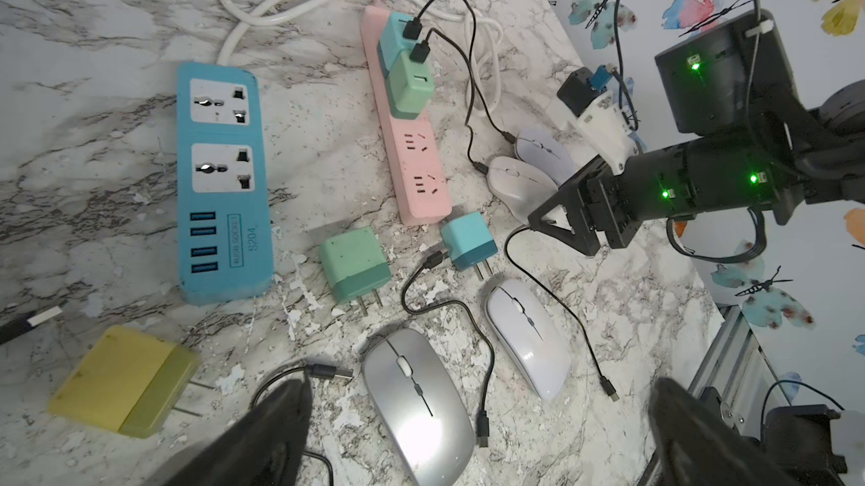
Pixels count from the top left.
The side of the gripper that the white mouse near (521, 184) is on is the right.
The straight-line distance between the gripper tips and the power strip near (223, 201) is 22 centimetres.
The remaining forward travel before the fingers are even with the white mouse near (521, 184) is 30 centimetres.
